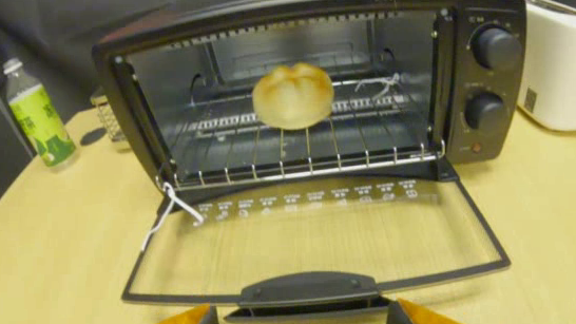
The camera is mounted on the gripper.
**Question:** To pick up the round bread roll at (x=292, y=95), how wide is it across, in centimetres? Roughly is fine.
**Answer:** 7 cm.

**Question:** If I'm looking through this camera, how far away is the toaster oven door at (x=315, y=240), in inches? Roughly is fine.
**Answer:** 11 in.

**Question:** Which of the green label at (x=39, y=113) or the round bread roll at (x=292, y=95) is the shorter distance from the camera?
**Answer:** The round bread roll.

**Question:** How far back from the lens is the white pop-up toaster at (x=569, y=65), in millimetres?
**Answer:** 266 mm.

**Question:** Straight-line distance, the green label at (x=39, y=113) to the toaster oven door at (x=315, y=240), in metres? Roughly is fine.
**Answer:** 0.42 m.

